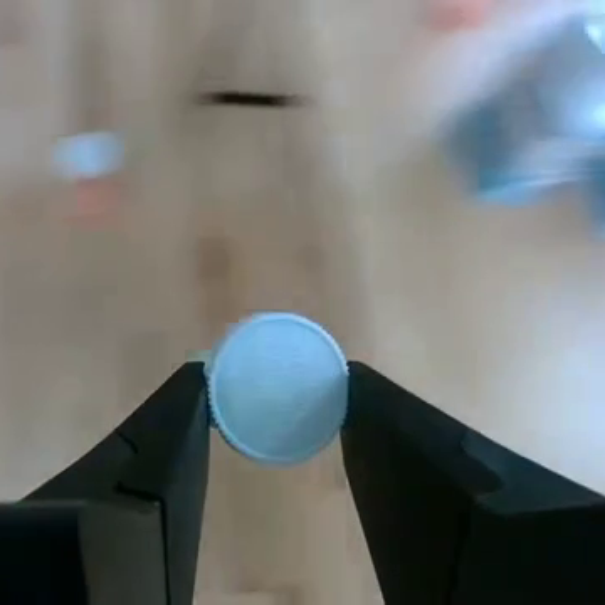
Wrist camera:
Suppose the white cap at (x=278, y=363) slid a tiny bit right within the picture. Would its on-screen distance from the white-capped pinkish bottle at (x=592, y=101) grow?
no
If the gripper were directly over the white-capped pinkish bottle at (x=592, y=101) but should be over the white cap at (x=278, y=363), which way should it shift to correct the error, right or left?
left
If the items were numbered upward starting from the bottom of the picture, which of the white-capped pinkish bottle at (x=592, y=101) or the white cap at (x=278, y=363) gets the smaller number?
the white cap
